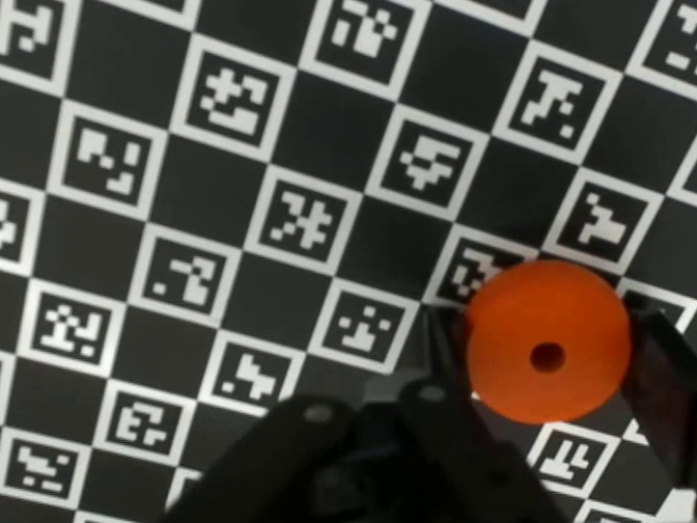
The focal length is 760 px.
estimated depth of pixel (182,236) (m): 0.160
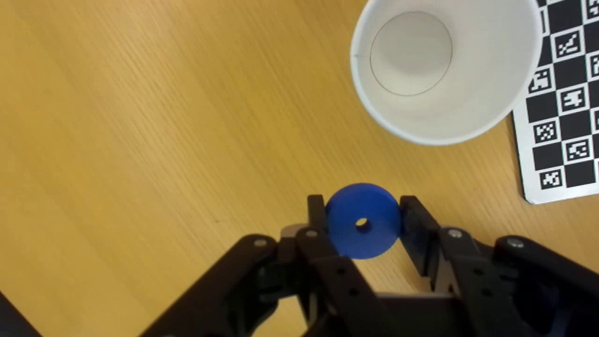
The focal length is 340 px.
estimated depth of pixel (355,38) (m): 0.169
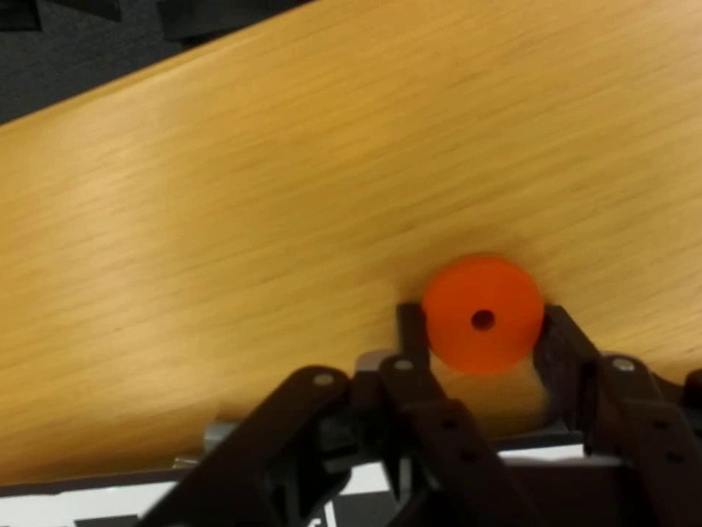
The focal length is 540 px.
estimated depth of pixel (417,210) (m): 0.158
